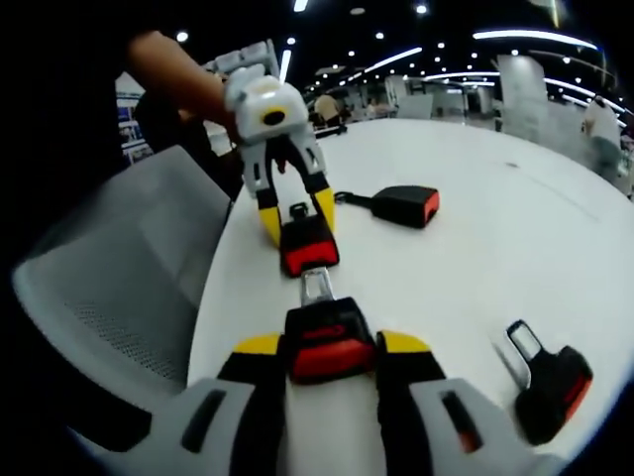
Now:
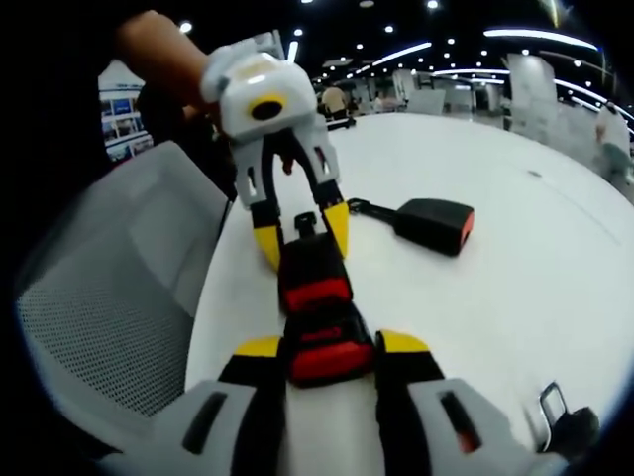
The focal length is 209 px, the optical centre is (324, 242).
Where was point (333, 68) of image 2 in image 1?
[326, 76]
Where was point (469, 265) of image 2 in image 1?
[435, 237]
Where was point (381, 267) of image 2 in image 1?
[360, 240]
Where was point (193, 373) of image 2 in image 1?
[200, 332]
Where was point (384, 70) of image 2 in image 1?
[376, 77]
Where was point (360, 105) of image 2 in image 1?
[352, 112]
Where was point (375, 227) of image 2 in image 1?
[357, 211]
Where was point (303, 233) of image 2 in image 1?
[297, 217]
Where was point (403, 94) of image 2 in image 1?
[395, 100]
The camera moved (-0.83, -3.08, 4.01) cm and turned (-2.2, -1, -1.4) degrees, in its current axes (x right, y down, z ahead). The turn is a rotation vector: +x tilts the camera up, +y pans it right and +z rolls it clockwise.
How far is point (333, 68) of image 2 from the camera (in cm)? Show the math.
In image 1: (326, 76)
Lens distortion: too large to triangulate
Depth: about 466.9 cm
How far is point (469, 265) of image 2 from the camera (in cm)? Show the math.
In image 1: (435, 237)
Lens distortion: too large to triangulate
Depth: about 14.9 cm
